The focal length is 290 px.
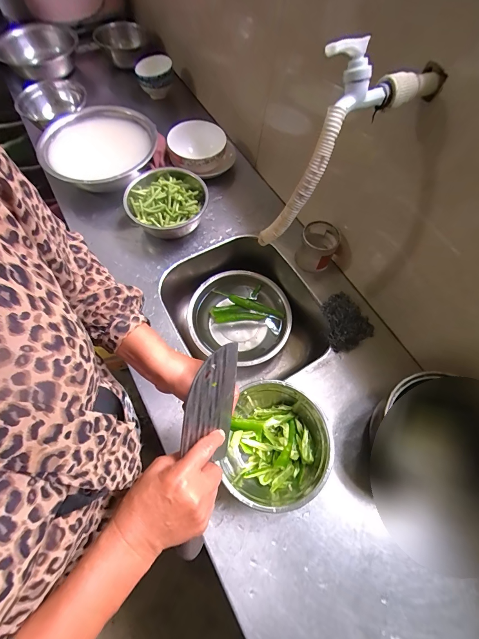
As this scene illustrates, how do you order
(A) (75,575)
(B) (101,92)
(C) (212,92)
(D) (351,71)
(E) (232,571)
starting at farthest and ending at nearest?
(B) (101,92) → (C) (212,92) → (E) (232,571) → (D) (351,71) → (A) (75,575)

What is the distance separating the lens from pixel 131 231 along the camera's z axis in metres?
0.748

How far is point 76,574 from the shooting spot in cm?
26.4

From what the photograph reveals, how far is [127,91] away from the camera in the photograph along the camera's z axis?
3.600 ft

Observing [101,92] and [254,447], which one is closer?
[254,447]

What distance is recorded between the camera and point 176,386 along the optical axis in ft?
1.191

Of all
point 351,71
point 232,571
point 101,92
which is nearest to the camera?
point 351,71

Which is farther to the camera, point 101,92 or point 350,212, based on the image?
point 101,92

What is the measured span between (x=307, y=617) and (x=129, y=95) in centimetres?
152.9

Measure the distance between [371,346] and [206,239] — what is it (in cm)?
46.7

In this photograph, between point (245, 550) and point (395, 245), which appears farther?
point (395, 245)

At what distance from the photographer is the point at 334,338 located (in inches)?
24.76

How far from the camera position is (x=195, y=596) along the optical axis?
3.328 feet

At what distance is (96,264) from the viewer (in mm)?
389

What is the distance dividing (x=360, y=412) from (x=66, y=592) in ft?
1.658

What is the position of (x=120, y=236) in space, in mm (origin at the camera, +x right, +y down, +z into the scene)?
(-303, -209, 748)

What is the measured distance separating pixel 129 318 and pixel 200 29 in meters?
1.150

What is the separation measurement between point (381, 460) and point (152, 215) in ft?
2.258

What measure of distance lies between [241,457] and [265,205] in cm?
62.9

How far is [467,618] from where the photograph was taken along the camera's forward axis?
18.02 inches

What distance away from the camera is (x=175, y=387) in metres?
0.364

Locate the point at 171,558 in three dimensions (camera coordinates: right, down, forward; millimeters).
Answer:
(-241, 843, 1040)

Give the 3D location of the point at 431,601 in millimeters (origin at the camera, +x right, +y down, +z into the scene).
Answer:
(300, 442, 461)
